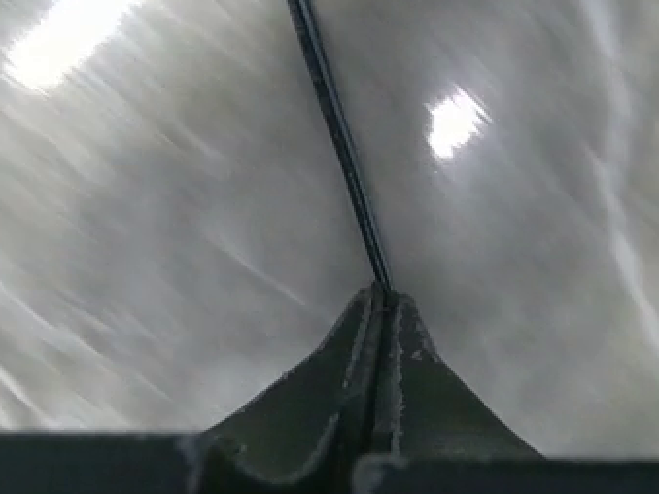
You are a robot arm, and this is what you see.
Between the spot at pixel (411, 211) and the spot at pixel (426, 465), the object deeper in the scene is the spot at pixel (411, 211).
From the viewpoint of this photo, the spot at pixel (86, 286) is 153 millimetres away.
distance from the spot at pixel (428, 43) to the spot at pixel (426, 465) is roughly 112 millimetres
